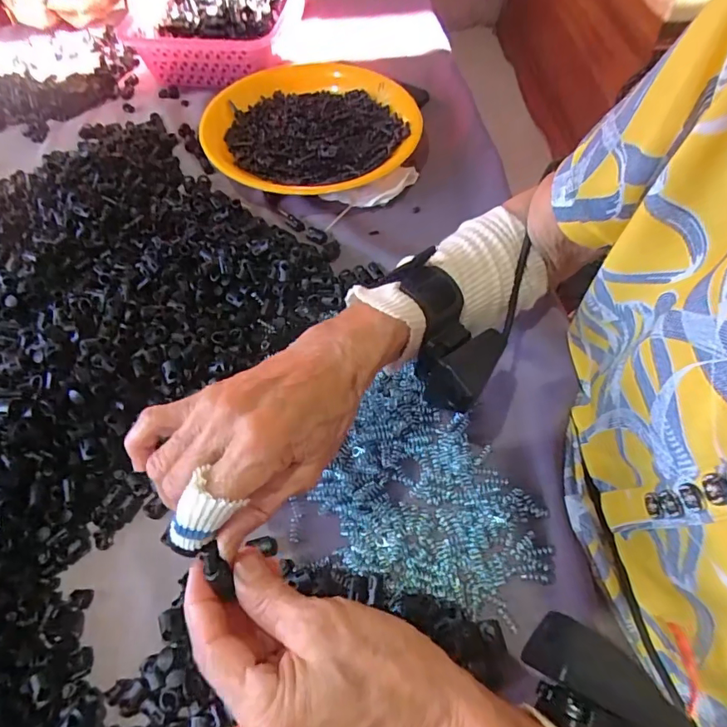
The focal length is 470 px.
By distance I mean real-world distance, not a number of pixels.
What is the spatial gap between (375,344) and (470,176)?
36.1 centimetres

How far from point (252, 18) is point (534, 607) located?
73.5cm

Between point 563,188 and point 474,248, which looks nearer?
point 563,188

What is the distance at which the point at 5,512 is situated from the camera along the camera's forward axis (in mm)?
318

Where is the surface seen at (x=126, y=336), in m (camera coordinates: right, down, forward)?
(-0.200, -0.022, 0.379)

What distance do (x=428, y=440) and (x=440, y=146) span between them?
357mm

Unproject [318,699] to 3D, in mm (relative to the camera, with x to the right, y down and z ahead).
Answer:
(-18, 128, 182)

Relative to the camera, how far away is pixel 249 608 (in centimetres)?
21.6

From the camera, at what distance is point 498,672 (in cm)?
31.2

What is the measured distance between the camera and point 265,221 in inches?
19.55

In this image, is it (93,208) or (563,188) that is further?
(93,208)

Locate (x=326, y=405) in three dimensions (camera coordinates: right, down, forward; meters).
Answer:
(-0.019, 0.020, 0.232)

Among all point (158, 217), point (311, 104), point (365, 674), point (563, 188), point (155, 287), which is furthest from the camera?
point (311, 104)

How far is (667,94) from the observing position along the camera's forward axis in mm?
231

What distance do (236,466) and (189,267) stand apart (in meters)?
0.301

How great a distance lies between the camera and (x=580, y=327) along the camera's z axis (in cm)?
37.6

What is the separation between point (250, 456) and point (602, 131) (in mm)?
259

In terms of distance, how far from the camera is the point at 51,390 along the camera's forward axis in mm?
351

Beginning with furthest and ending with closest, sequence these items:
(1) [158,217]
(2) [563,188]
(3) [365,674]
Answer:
(1) [158,217] → (2) [563,188] → (3) [365,674]

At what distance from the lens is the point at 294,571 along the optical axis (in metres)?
0.337

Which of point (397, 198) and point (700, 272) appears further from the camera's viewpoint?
point (397, 198)

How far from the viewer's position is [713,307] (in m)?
0.233

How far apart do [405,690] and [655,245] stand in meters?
0.252
